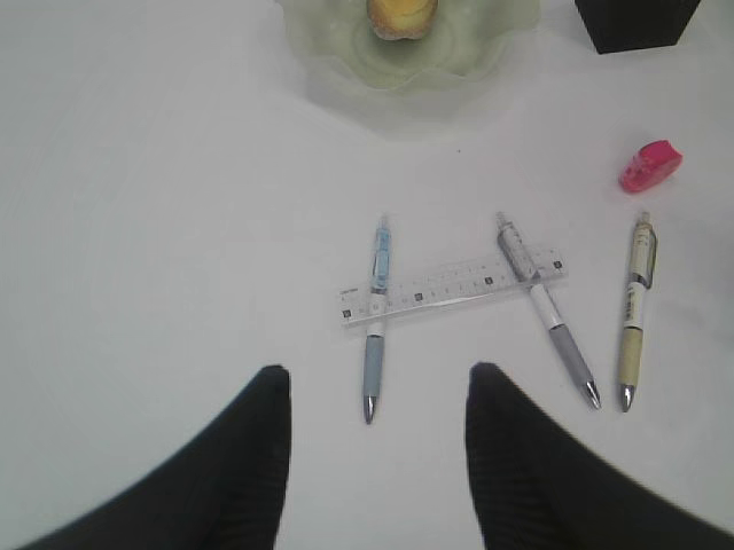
**Question:** Taking depth into account, what's the distance between the ruler near [453, 289] and the point at [85, 327]?
**Answer:** Around 10.0 inches.

**Question:** If I'm looking through this camera, how far away is the point at [710, 449]?
**Answer:** Around 13.5 inches.

**Question:** Estimate the camera's range to the point at [609, 461].
**Answer:** Around 13.5 inches.

**Question:** Quick check: how far is the point at [117, 131] from the point at [707, 64]?
**Answer:** Around 19.8 inches.

**Question:** Compare the depth of the point at [85, 327] and the point at [707, 64]. Which is farther?
**Answer:** The point at [707, 64].

**Question:** Would you say the point at [530, 518] or the ruler near [453, 289] is farther from the camera?
**Answer:** The ruler near [453, 289].

